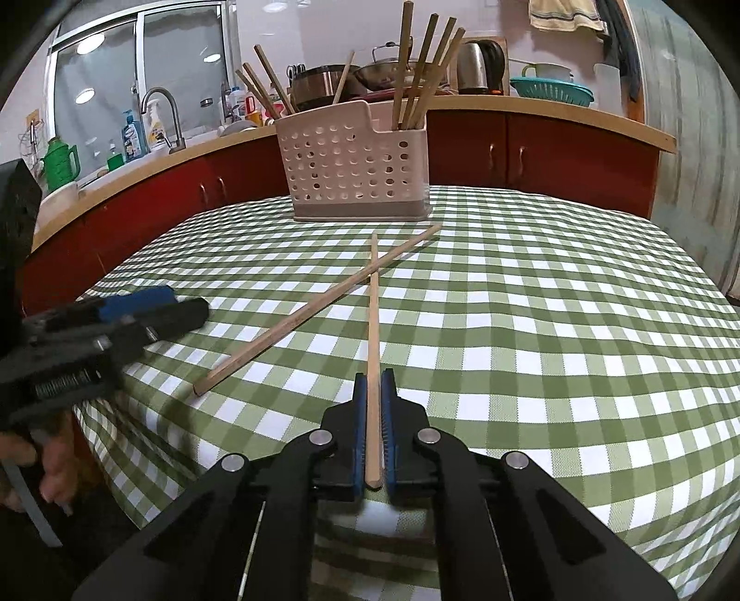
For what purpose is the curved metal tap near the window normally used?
Dispensing water at a sink

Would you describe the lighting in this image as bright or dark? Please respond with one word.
Bright

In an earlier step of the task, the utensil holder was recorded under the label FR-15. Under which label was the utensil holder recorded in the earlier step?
The utensil holder was recorded under the label FR-15.

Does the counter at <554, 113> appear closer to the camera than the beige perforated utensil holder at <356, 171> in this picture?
no

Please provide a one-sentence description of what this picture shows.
A gripper holds one thin wooden stick above a table with a green and white checked cloth, where another stick lies in front of a perforated holder, with a kitchen counter in the background.

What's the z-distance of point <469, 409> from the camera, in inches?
5 inches

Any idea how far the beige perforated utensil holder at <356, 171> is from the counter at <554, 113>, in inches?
19 inches

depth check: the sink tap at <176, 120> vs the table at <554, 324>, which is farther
the sink tap

